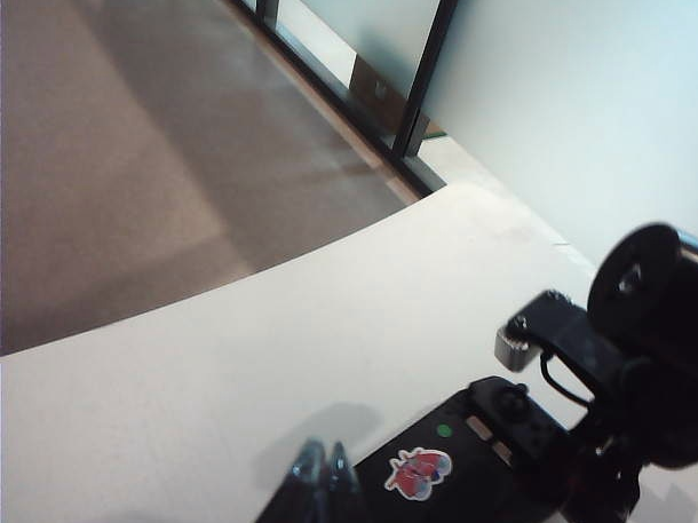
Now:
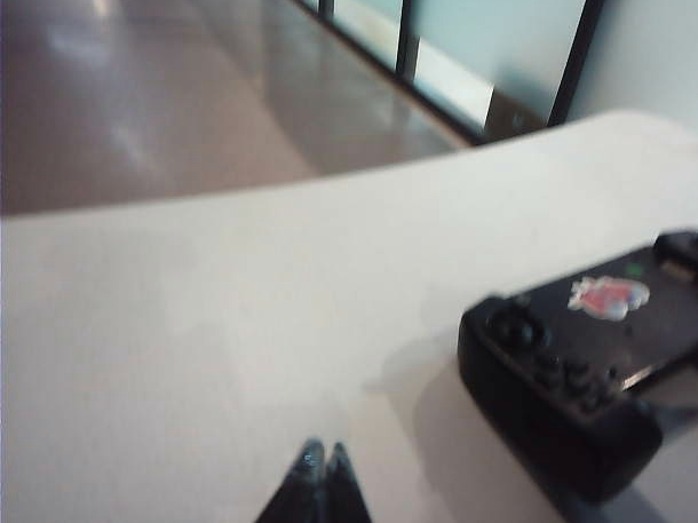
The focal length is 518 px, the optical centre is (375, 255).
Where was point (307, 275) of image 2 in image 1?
[143, 453]
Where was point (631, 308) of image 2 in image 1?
[436, 482]
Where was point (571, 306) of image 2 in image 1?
[388, 485]
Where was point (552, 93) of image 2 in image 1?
[413, 66]
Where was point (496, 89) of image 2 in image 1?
[359, 53]
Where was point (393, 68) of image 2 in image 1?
[252, 9]
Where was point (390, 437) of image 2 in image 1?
out of view
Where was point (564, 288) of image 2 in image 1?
[384, 462]
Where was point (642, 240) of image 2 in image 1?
[460, 359]
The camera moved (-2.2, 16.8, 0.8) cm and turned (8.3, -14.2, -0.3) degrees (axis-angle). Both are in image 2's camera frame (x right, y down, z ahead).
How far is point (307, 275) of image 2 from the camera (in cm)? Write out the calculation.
Same point in image 1: (143, 453)
Lens distortion: small
Without the rotation = (143, 453) rotated by (-8.3, 14.2, 0.3) degrees = (273, 524)
Shift in y = 524 - 275 = 249 px
Pixels from centre = 524 - 255 = 269 px
Depth = (focal length · move down - pixels from centre · move ahead) / shift = (518 · 16.8 - 269 · 0.8) / 249 = (8702.4 - 215.2) / 249 = 8487.2 / 249 = 34.1 cm
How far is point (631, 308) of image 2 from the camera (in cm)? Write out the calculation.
Same point in image 1: (436, 482)
Lens distortion: small
Without the rotation = (436, 482) rotated by (-8.3, 14.2, 0.3) degrees = (583, 599)
Shift in y = 599 - 308 = 291 px
Pixels from centre = 599 - 255 = 344 px
Depth = (focal length · move down - pixels from centre · move ahead) / shift = (518 · 16.8 - 344 · 0.8) / 291 = (8702.4 - 275.2) / 291 = 8427.2 / 291 = 29.0 cm
